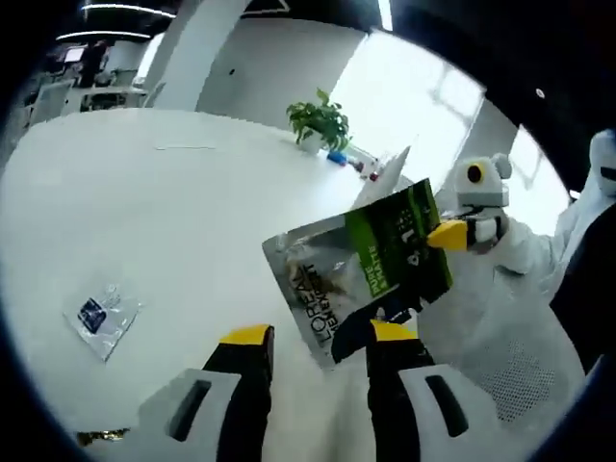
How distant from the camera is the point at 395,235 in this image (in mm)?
160

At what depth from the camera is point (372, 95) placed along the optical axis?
210.4 centimetres

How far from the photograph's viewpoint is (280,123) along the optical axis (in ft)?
8.260

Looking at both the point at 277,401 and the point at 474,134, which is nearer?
the point at 277,401

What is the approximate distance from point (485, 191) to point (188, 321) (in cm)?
34.0

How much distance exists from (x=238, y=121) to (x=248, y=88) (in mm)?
2091

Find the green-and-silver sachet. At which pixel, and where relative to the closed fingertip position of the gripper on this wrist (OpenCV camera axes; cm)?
[360, 265], offset (3.9, -2.5, 2.7)

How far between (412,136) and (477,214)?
2.496 m

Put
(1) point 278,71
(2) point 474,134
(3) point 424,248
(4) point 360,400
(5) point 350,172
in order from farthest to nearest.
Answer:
(1) point 278,71
(2) point 474,134
(5) point 350,172
(3) point 424,248
(4) point 360,400

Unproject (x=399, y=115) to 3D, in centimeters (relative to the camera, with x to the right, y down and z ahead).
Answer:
(109.9, -144.5, 209.2)

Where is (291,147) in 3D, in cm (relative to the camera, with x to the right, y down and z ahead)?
(-10.6, -42.3, 97.0)

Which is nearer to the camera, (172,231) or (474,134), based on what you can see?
(172,231)

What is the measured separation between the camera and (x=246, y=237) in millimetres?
242

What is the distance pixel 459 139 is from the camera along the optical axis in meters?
1.903

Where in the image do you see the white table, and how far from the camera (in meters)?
(143, 212), 0.177 meters

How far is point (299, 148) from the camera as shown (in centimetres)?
104.9

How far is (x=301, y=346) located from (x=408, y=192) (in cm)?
16.2

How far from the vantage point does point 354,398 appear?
0.127 meters

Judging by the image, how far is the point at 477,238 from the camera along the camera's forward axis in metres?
0.159
